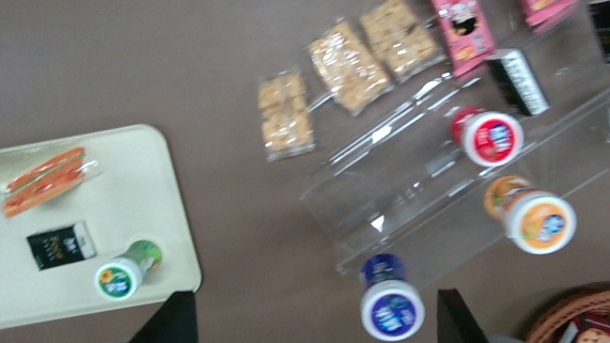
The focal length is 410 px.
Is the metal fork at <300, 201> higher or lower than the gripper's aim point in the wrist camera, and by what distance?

This photo doesn't show any metal fork.

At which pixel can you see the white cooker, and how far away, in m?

No white cooker in view, so I can't say.

